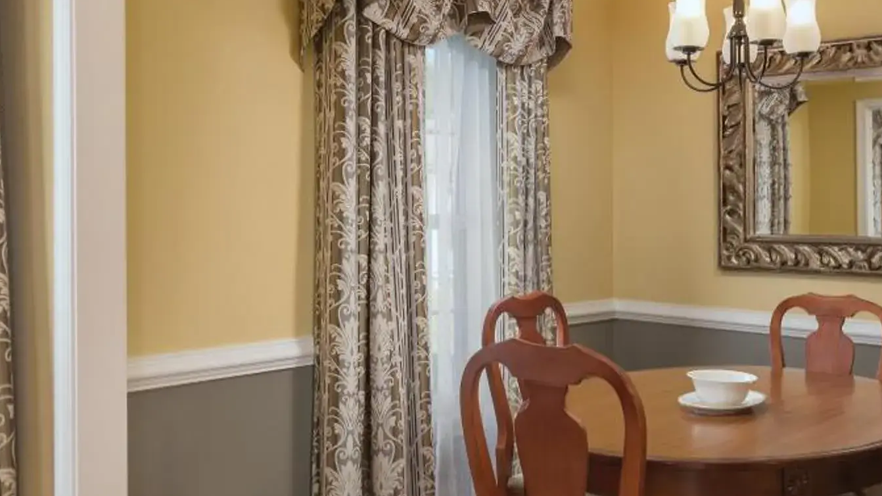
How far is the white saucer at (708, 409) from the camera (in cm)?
267.6
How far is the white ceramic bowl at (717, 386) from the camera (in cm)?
262.5
